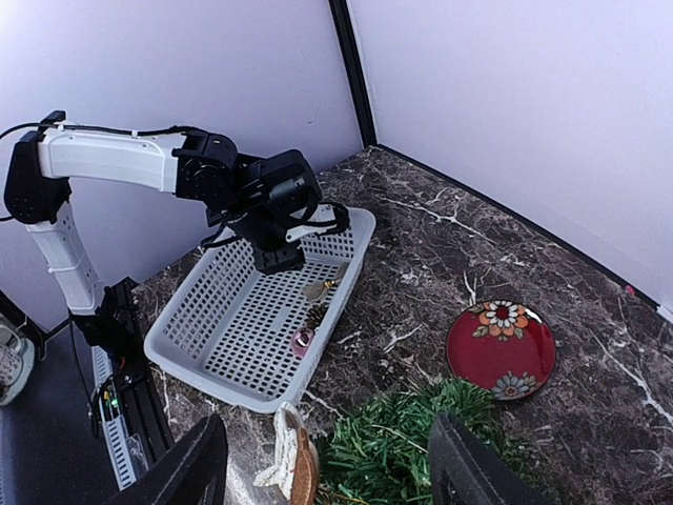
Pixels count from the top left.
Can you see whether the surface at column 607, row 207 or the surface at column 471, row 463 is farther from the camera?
surface at column 607, row 207
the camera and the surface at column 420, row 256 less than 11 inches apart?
no
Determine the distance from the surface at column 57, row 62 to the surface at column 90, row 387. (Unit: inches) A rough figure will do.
24
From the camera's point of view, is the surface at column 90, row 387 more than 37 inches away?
no
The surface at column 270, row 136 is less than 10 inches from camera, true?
no
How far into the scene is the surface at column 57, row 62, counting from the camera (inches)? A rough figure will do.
19
